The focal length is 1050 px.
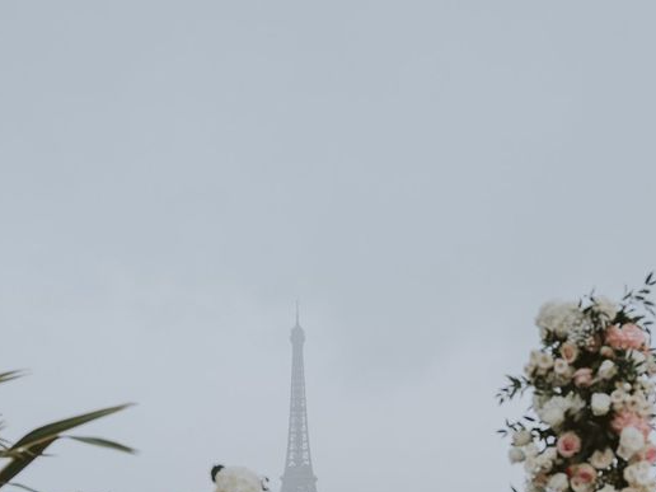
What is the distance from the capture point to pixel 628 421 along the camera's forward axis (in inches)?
147

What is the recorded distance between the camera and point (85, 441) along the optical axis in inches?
118

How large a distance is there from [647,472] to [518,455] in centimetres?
48

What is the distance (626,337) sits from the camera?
3.84 m

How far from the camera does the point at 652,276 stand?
403cm

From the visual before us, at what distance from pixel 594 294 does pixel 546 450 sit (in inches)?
23.8

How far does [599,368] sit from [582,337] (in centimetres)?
12

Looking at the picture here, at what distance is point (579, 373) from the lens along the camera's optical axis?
3.81m

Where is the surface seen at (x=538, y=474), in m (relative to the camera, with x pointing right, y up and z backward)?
(0.77, -0.84, -3.90)

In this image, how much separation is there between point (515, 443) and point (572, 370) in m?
0.35

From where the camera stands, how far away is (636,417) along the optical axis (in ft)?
12.3

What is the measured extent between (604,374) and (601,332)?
0.19 m

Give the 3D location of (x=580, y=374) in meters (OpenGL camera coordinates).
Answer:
(0.91, -0.46, -3.80)

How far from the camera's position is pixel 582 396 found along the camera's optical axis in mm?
3840

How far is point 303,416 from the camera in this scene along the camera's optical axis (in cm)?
5745

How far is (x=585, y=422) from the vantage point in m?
3.81

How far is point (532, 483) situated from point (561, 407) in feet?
1.15

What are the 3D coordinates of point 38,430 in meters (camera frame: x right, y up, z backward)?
(-0.88, -0.56, -3.18)
